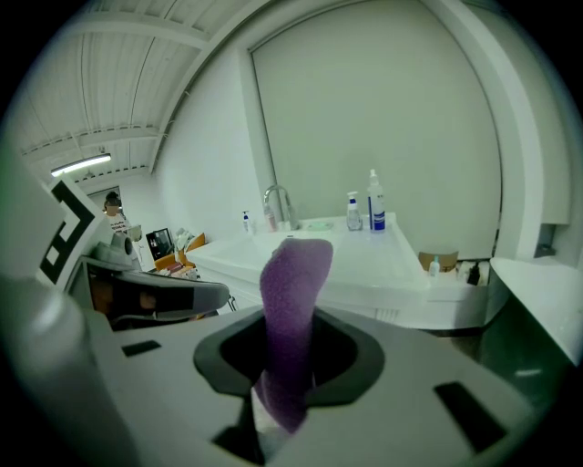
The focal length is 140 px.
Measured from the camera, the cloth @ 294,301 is 3 in away.
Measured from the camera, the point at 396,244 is 13 in away.
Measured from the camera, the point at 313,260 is 4 in away.
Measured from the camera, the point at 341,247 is 17 in away.
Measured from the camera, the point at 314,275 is 4 in away.
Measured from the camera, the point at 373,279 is 9 in away.
